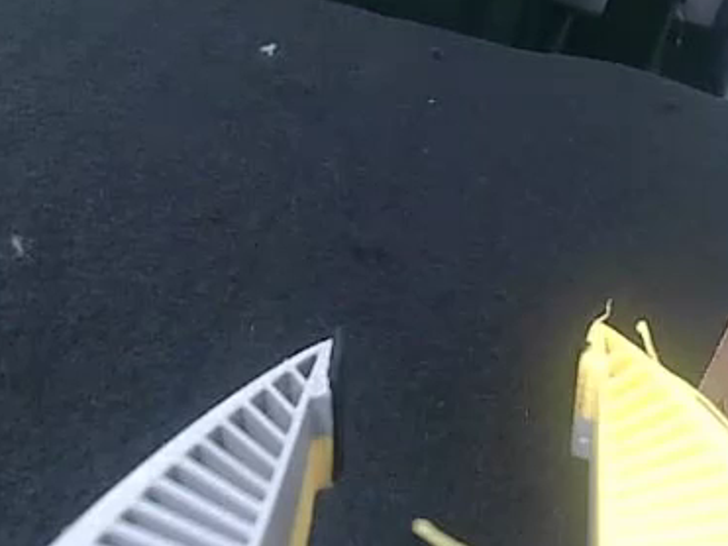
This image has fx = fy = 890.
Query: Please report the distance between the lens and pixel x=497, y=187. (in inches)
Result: 17.0in
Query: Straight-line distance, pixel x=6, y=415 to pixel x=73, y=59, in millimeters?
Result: 226mm
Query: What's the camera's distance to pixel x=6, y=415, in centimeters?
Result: 30.4cm
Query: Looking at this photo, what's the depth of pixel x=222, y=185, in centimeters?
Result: 40.7cm
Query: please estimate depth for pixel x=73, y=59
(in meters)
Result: 0.465m
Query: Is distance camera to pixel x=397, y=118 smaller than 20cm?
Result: nope
